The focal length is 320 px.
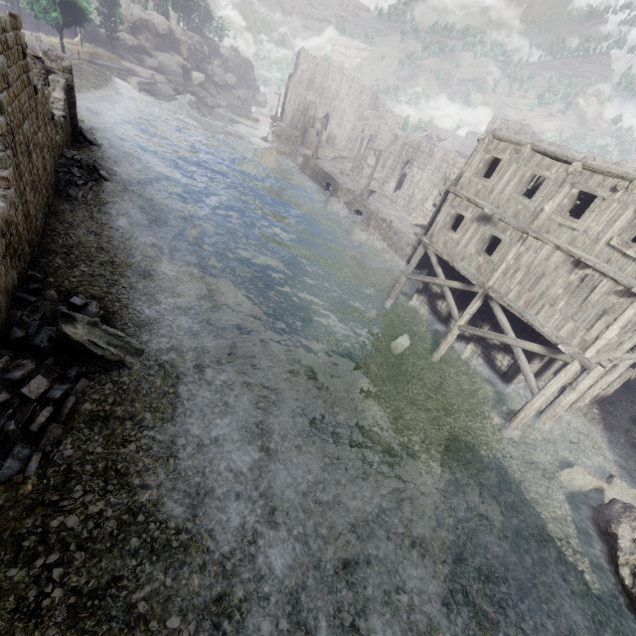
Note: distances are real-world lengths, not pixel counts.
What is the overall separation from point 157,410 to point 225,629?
5.40m

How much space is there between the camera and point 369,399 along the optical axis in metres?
13.2

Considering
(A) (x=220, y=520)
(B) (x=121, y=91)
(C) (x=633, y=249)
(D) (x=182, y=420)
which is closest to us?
(A) (x=220, y=520)

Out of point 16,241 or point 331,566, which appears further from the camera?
point 16,241

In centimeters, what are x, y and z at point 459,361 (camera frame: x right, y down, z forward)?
(776, 237, 1742)

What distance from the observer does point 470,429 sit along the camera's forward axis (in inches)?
531

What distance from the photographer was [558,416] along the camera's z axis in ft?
50.5

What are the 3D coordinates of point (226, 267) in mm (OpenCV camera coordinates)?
(-5253, -2868, 18172)

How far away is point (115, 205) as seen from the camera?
18.7 meters

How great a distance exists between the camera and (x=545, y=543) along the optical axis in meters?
10.2

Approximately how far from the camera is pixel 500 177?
47.3 ft

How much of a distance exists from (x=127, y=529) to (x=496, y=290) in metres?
15.3

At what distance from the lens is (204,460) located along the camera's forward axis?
8.75m

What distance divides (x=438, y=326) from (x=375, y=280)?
5616mm

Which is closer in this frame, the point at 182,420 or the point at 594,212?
the point at 182,420

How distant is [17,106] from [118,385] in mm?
9769

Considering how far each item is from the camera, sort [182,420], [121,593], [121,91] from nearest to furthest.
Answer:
[121,593] → [182,420] → [121,91]

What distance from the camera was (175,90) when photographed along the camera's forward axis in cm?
7769

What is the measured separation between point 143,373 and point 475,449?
12594 millimetres

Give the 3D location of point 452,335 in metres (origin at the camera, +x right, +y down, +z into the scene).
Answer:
(6.85, 0.89, 16.19)

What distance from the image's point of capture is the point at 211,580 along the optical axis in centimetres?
671

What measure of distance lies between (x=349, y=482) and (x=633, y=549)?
8420mm

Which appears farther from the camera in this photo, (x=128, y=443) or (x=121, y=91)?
(x=121, y=91)
